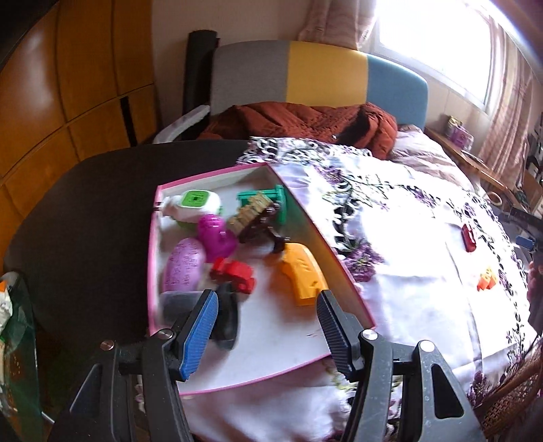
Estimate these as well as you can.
(1) Distance of point <202, 358> from the lens? No need to be exact.
Solution: 16cm or so.
(2) Along the viewing direction, how far away is point <168, 96>? No need to be exact.
Solution: 106cm from the camera.
(3) How far from point <310, 109> is point <296, 142>? No need to be exact.
Solution: Around 45cm.
(4) distance from camera to point <337, 177>? No need to be exact.
Solution: Around 38cm.
(5) Quick one: depth of point <396, 329>? No need to be exact.
Solution: It's roughly 18cm from the lens.
